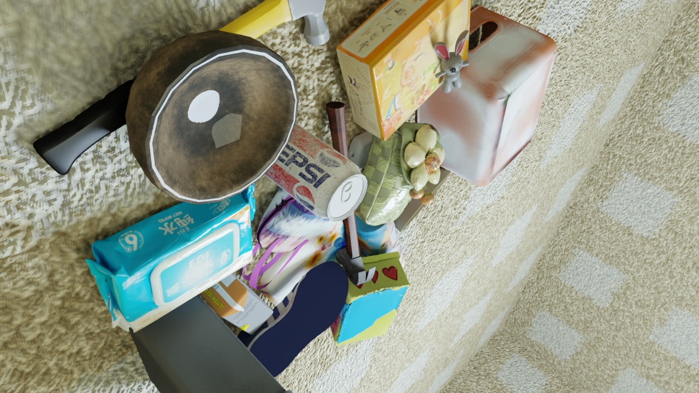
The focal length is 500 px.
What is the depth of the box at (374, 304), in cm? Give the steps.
Edge pixels: (394, 251), (350, 342)
Actual size: about 19.6 cm
Apparent size = sqrt((394 - 350)^2 + (342 - 251)^2) = 101 px
Depth = focal length * actual size / apparent size = 500 * 19.6 / 101 = 97.0 cm
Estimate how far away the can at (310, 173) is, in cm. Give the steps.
Edge pixels: (280, 153), (359, 205)
Actual size: about 11.7 cm
Apparent size = sqrt((359 - 280)^2 + (205 - 153)^2) = 95 px
Depth = focal length * actual size / apparent size = 500 * 11.7 / 95 = 61.6 cm
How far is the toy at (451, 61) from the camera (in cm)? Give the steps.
Edge pixels: (460, 33), (461, 87)
Actual size: about 7.2 cm
Apparent size = sqrt((461 - 460)^2 + (87 - 33)^2) = 54 px
Depth = focal length * actual size / apparent size = 500 * 7.2 / 54 = 66.7 cm
